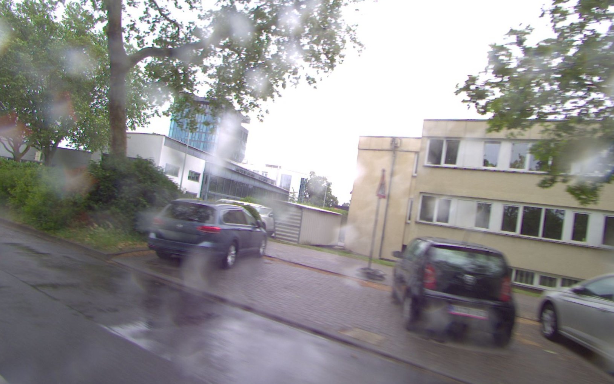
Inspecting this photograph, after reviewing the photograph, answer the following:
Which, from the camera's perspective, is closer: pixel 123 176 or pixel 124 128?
pixel 123 176

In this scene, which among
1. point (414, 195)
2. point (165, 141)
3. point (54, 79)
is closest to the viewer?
point (414, 195)

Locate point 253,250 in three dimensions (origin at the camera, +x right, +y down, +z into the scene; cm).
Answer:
(-148, 157, 1043)

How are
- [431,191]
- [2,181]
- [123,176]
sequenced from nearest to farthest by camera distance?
[123,176] < [2,181] < [431,191]

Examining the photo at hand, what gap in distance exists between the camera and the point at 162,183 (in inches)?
459

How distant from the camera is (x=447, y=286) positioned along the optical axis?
18.0 ft

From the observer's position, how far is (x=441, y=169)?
1834 cm

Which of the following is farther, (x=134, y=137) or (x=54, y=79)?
(x=134, y=137)

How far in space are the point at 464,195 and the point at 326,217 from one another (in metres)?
7.95

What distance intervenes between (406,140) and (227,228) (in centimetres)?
1716

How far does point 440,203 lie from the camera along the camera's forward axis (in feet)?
60.2

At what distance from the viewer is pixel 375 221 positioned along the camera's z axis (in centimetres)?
2359

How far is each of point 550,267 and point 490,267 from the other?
1201 centimetres

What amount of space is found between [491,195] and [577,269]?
14.7 feet

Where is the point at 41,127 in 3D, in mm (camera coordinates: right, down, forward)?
(-30663, -7047, 44650)

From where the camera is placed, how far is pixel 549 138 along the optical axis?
837 centimetres

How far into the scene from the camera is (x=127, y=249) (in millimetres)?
9119

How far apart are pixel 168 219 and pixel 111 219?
338 centimetres

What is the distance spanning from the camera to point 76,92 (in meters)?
41.9

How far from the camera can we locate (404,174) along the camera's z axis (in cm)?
2299

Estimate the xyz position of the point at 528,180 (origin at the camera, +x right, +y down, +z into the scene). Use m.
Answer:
(9.86, -0.50, 16.27)

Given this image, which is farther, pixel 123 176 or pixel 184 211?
pixel 123 176

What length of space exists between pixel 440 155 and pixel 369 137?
22.1 feet
